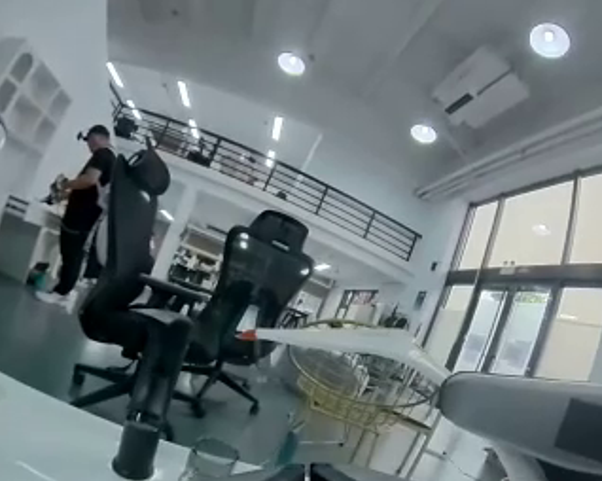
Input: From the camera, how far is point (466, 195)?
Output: It's 5.86 m away.
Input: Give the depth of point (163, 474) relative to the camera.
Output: Close to 0.22 m.
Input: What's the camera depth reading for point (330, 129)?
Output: It's 6.09 m away.
